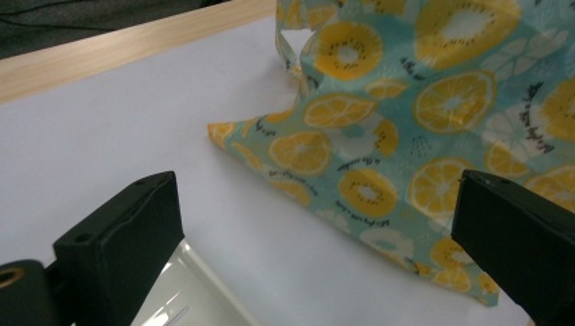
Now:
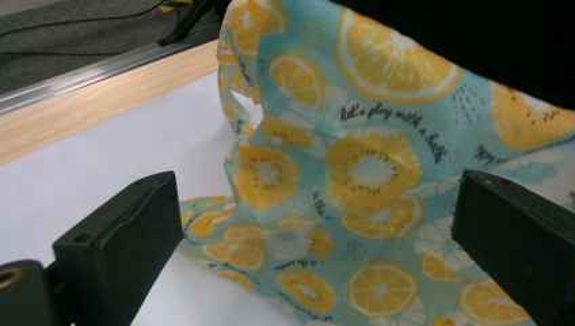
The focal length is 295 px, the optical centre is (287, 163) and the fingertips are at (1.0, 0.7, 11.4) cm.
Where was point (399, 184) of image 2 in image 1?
[495, 32]
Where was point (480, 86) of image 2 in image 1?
out of view
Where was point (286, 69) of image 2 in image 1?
out of view
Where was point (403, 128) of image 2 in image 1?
out of view
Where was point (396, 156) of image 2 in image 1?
[494, 4]
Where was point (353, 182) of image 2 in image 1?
[444, 40]
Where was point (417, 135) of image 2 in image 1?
out of view
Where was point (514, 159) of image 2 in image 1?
out of view
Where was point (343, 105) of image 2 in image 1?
out of view
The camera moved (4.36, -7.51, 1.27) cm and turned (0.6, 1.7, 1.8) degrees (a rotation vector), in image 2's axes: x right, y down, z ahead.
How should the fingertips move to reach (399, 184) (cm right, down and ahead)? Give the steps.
Match in image 1: (495, 32)
Lens distortion: small
Without the rotation = (495, 32) rotated by (-0.6, -1.7, -1.8) degrees = (477, 32)
Parallax in y = 32 − 184 = -152 px
Pixels from centre = 32 − 163 = -131 px
Depth = (focal length × move down − pixels from centre × move ahead) / parallax = (295 × (-7.51) − (-131) × 1.27) / (-152) = (-2215.45 − (-166.37)) / (-152) = -2049.08 / (-152) = 13.5 cm
Right of the camera = (x − centre x) × depth / focal length = (399 − 287) × 13.5 / 295 = 5.1 cm
Down from the camera = (y − centre y) × depth / focal length = (184 − 163) × 13.5 / 295 = 1.0 cm
Offset = (right, down, depth) − fingertips = (5.1, 1.0, 13.5) − (1.0, 0.7, 11.4) = (4.1, 0.3, 2.1) cm
Between the fingers? no
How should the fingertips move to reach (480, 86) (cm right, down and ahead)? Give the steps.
Match in image 1: out of view, so can't triangulate
Estimated depth ≈ 12.3 cm
Right of the camera = (x − centre x) × depth / focal length = (480 − 287) × 12.3 / 295 = 8.0 cm
Down from the camera = (y − centre y) × depth / focal length = (86 − 163) × 12.3 / 295 = -3.2 cm
Offset = (right, down, depth) − fingertips = (8.0, -3.2, 12.3) − (1.0, 0.7, 11.4) = (7.0, -3.9, 0.9) cm
Between the fingers? no
